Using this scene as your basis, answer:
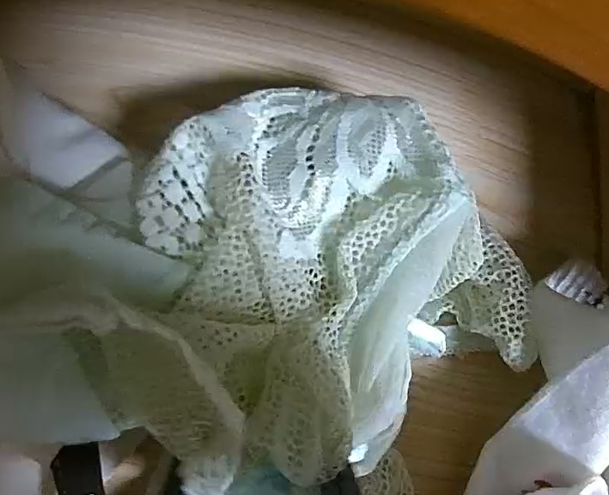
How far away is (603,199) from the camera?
16.9cm

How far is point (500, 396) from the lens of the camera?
14.7 cm

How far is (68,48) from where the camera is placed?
151mm

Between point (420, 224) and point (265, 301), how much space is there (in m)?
0.039

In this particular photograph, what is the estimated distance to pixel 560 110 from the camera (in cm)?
18.4

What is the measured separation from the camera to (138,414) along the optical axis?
10.3 centimetres

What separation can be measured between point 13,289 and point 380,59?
13.5cm

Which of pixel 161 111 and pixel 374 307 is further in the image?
pixel 161 111

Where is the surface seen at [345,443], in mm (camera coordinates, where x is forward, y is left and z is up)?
(101, -9, -39)

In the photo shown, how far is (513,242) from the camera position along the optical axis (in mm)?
163

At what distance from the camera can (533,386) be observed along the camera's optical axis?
15.0 centimetres

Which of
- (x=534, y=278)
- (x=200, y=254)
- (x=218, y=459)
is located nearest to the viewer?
(x=218, y=459)

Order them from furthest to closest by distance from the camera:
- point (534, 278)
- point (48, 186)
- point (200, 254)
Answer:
point (534, 278) → point (48, 186) → point (200, 254)

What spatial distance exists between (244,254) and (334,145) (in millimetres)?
33

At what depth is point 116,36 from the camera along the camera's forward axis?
0.155m

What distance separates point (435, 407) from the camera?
0.471ft

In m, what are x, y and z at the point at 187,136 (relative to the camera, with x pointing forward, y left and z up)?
(0.120, 0.027, 0.027)

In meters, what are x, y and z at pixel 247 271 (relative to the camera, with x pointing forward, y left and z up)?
(0.113, 0.012, -0.005)

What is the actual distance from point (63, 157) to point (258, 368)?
8.7cm

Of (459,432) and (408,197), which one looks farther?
(459,432)

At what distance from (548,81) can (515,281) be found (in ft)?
0.302

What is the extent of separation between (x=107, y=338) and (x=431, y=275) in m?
0.074
